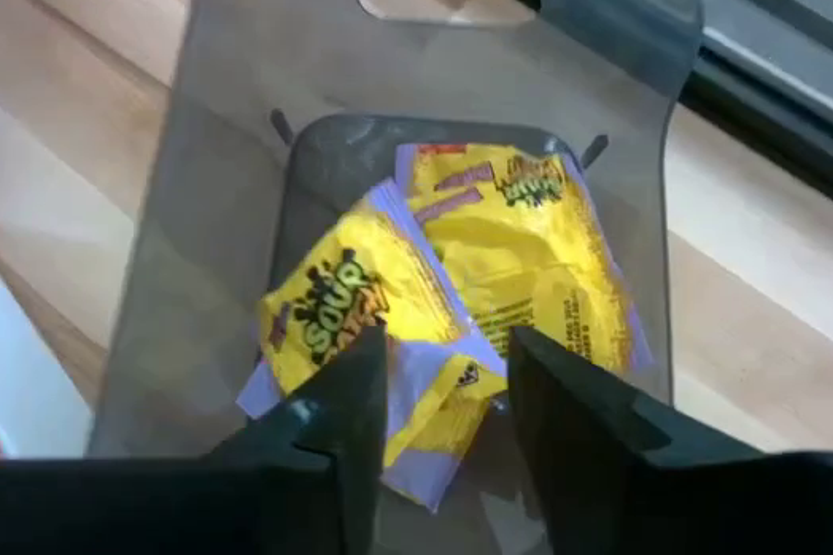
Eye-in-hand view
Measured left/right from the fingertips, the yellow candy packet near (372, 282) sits 0.9 inches left.
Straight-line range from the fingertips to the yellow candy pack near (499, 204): 2.7 inches.
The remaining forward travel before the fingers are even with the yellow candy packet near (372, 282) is 1.8 inches.
